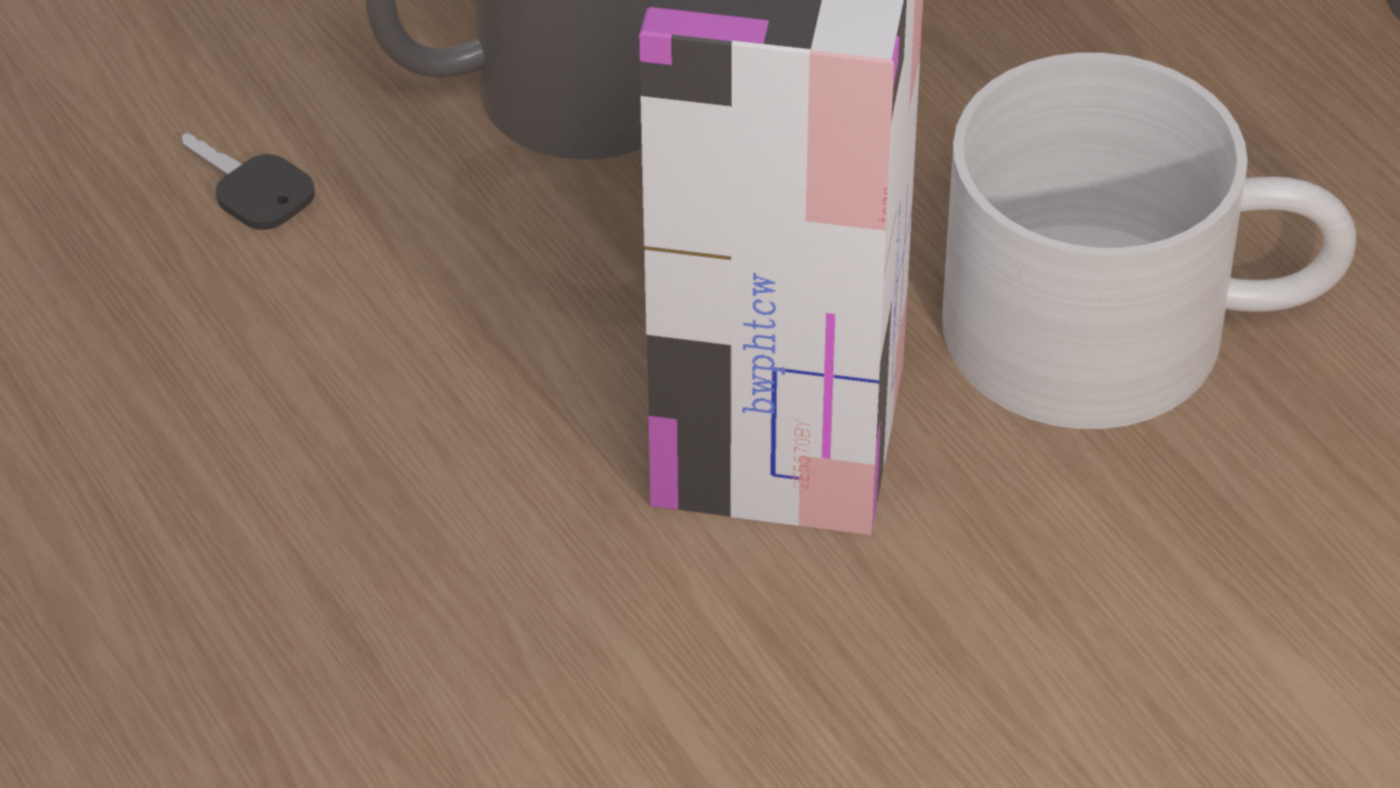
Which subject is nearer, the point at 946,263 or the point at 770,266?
the point at 770,266

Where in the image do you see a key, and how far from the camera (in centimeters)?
(256, 186), 116.2 centimeters

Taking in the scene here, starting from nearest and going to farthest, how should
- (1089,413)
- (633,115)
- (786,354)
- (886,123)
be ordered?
(886,123) → (786,354) → (1089,413) → (633,115)

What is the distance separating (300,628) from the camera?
1041 millimetres

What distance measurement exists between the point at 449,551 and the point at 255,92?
216mm

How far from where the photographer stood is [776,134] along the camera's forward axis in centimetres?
94.9

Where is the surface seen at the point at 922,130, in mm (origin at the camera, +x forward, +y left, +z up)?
(1184, -74, 88)

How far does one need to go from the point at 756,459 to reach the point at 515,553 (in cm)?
7.9

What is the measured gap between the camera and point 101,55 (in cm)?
121.1

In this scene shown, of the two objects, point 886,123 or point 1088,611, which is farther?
point 1088,611

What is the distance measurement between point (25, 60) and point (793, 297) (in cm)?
34.7

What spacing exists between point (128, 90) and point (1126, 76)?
0.342m

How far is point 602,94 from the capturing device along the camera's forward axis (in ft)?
3.786

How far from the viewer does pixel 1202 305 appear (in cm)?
107.1

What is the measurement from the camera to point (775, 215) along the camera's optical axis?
97.1 cm

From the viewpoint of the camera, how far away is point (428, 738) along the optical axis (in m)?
1.014

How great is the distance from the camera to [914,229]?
115.2 cm

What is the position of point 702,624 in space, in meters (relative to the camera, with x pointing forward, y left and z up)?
(1.042, -0.001, -0.068)
